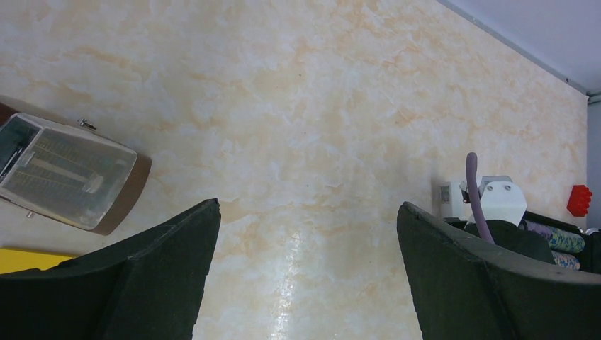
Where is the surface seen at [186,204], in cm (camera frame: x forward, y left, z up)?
(35.4, 13.8, -4.0)

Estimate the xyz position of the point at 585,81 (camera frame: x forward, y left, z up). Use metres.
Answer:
(0.754, -0.697, 0.222)

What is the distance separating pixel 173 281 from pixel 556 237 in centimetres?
68.3

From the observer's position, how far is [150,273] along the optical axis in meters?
0.086

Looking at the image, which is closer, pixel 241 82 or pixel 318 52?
pixel 241 82

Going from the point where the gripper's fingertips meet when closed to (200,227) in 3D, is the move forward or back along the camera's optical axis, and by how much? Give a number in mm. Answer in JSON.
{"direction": "back", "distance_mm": 25}

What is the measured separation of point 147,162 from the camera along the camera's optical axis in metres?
0.336

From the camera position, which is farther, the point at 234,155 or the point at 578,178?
the point at 578,178

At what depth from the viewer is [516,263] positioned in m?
0.076

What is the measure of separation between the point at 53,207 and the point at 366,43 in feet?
1.484

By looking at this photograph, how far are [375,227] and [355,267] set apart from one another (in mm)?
66

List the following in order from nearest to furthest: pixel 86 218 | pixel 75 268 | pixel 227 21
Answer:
1. pixel 75 268
2. pixel 86 218
3. pixel 227 21

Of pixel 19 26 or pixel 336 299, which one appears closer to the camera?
pixel 19 26

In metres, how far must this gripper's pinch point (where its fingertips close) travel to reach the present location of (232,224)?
0.244

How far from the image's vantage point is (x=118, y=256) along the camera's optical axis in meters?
0.079

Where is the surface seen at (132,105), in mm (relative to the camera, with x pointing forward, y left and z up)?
(343, 195, 72)

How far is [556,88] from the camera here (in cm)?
69.8

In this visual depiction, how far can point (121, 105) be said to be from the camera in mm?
338

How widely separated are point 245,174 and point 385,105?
25.3 centimetres

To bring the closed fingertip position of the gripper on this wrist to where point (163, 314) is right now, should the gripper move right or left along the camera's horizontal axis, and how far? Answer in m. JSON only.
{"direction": "left", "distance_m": 0.044}

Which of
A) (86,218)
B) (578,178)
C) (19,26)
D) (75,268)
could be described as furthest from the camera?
(578,178)

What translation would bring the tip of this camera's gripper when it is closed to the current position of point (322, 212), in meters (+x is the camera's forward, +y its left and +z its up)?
(0.274, -0.024, -0.039)

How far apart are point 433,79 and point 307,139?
0.277 metres

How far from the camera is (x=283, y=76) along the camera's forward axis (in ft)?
1.388

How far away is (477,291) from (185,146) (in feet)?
1.127

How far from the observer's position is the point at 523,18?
1.987 ft

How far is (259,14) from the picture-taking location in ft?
1.376
